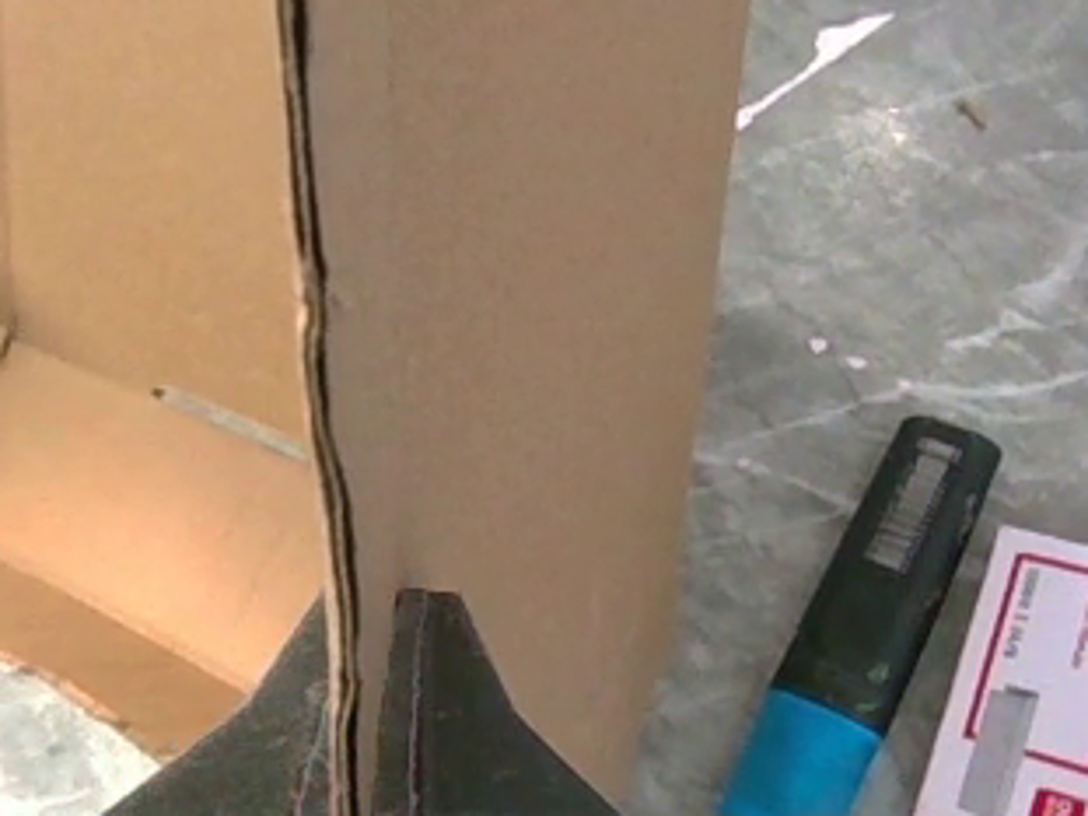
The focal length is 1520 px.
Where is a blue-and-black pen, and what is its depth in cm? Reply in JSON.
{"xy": [858, 642], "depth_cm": 33.4}
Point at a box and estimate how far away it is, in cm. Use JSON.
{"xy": [208, 415], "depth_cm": 44.0}
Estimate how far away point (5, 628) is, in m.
0.422
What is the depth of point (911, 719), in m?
0.339
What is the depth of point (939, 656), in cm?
34.3
